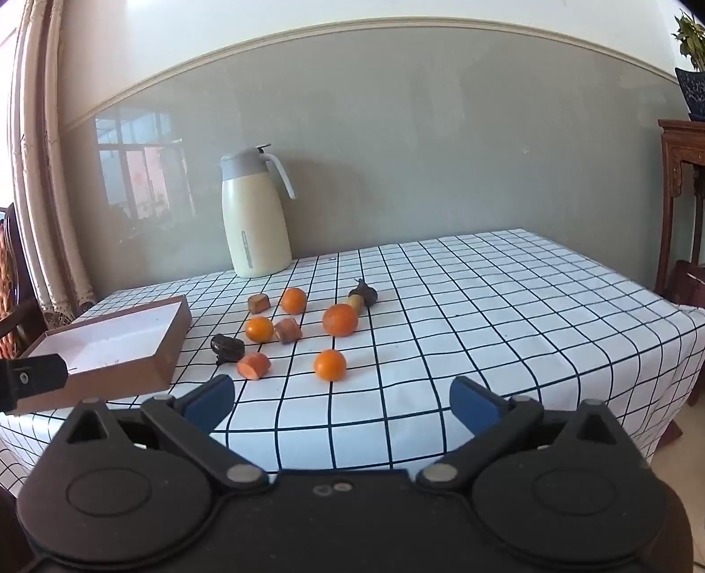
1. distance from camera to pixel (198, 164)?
about 701 millimetres
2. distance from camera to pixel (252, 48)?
about 615 millimetres
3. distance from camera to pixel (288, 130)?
about 685 millimetres
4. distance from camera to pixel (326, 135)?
about 691 millimetres
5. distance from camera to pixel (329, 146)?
about 700 millimetres
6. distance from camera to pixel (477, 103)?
about 664 millimetres
